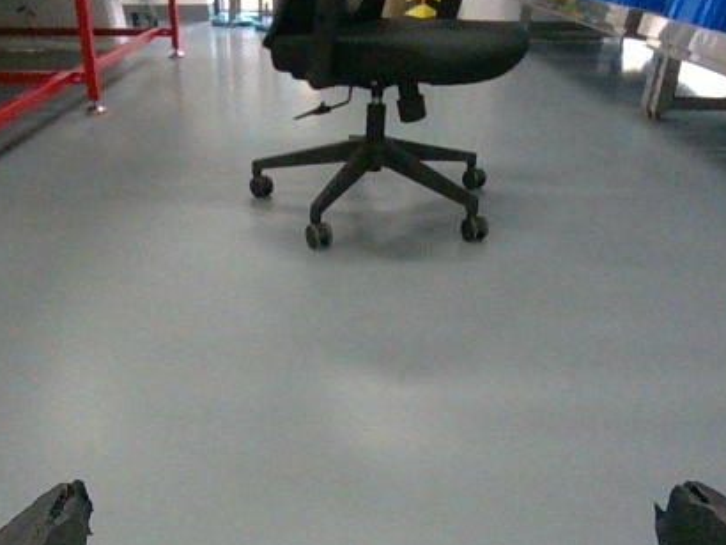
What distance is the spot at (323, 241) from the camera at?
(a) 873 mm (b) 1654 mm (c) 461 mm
b
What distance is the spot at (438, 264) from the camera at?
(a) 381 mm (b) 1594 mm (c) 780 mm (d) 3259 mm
b
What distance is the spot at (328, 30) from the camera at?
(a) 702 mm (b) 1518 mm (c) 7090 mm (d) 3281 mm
b
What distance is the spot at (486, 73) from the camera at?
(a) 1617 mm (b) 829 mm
a
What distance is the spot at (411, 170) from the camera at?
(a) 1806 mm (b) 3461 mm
a
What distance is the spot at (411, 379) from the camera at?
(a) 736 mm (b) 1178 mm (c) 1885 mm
b
